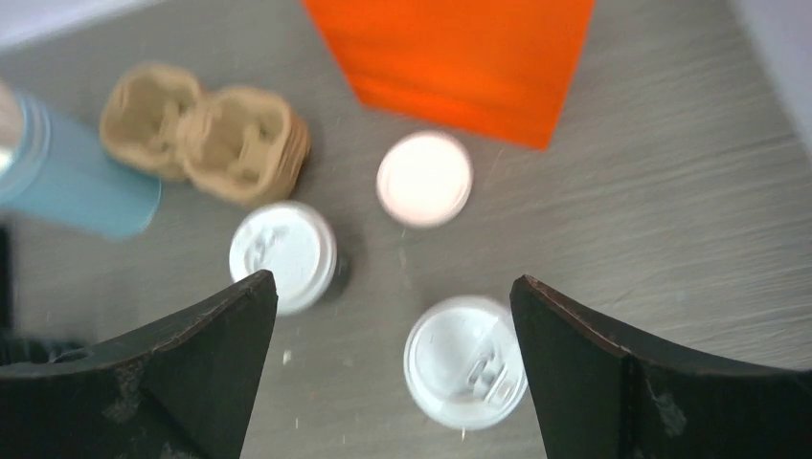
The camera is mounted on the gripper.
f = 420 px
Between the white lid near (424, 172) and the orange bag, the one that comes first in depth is the orange bag.
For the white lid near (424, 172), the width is 9.2 centimetres.
